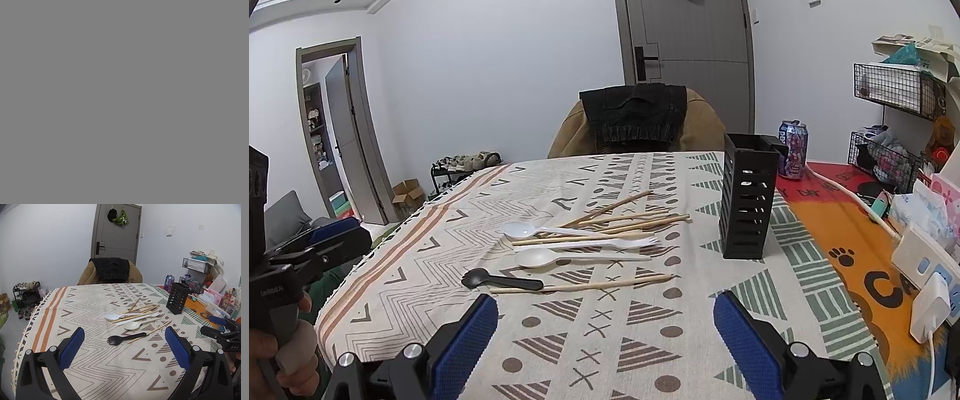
The estimated distance from the patterned tablecloth near (91, 366) to the black spork near (126, 337) is 12.0 centimeters.
The black spork near (126, 337) appears at a camera distance of 25.9 centimeters.
In the real scene, the scattered chopsticks near (141, 309) and the spot at (198, 276) are separated by 82.7 centimeters, point to point.
Of the spot at (198, 276) and the scattered chopsticks near (141, 309), the one in front from the camera's view is the scattered chopsticks near (141, 309).
